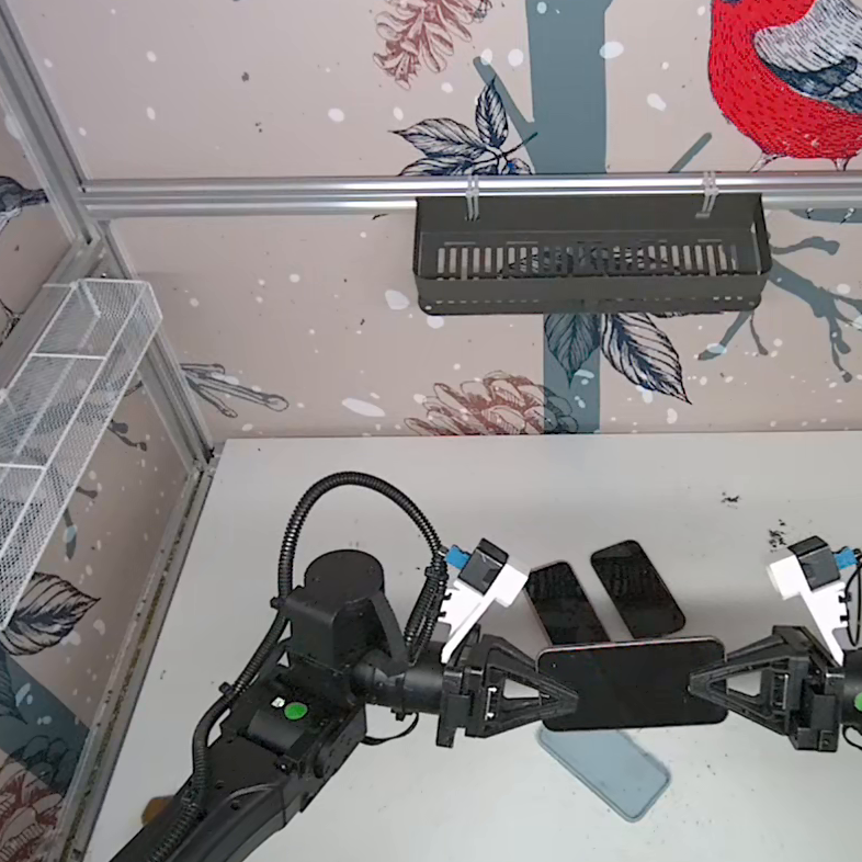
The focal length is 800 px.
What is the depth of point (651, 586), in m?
1.064
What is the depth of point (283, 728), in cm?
55.6
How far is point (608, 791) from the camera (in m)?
0.889
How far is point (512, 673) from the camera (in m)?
0.610
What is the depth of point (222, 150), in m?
0.932
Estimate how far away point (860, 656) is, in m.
0.603
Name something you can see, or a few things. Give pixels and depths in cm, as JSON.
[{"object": "black wire basket", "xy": [602, 254], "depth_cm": 107.9}]
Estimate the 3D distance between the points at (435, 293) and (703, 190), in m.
0.331
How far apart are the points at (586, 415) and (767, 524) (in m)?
0.322
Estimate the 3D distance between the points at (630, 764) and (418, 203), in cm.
68.9
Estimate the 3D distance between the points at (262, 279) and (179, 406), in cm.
26.3
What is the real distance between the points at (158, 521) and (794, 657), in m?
0.976
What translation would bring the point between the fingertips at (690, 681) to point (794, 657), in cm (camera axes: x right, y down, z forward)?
7.1, -2.4, -2.9
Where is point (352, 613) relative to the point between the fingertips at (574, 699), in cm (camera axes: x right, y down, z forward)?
-16.0, -7.6, -6.6
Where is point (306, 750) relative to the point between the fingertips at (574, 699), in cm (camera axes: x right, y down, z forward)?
-18.6, 1.4, -8.9
